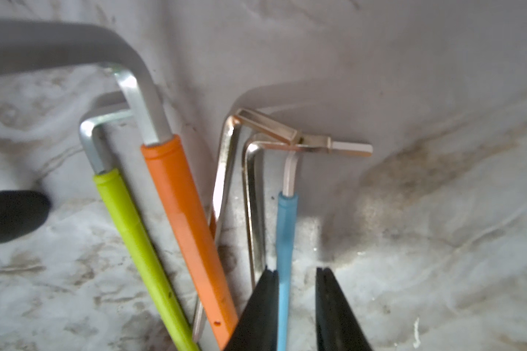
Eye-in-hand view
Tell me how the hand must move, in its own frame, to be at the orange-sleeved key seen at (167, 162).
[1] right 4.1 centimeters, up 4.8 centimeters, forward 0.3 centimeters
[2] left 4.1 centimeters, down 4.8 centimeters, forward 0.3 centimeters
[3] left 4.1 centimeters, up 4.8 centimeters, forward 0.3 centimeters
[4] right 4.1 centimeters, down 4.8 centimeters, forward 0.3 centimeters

3

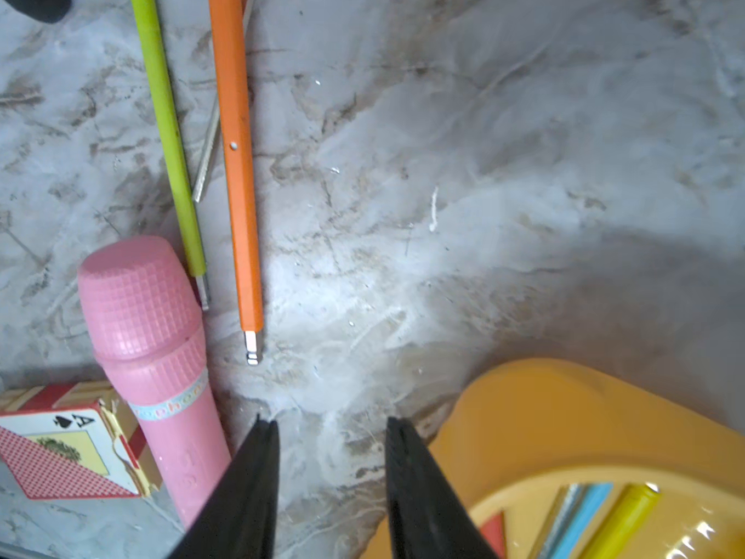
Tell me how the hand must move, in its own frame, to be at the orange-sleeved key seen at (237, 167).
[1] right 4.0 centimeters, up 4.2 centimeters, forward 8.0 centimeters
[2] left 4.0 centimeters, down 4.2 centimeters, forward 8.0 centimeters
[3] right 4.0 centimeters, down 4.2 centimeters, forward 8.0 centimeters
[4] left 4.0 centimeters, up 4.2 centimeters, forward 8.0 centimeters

4

